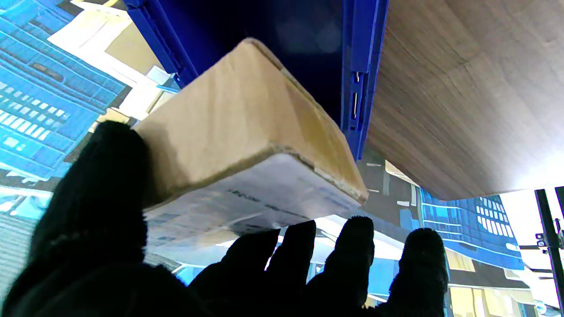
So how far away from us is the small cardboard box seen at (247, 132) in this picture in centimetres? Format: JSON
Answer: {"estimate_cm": 7.2}
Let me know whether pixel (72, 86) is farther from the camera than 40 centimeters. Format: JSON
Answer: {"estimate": false}
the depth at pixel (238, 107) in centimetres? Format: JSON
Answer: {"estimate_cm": 7.6}
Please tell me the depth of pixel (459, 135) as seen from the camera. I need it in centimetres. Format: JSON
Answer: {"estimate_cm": 39.8}
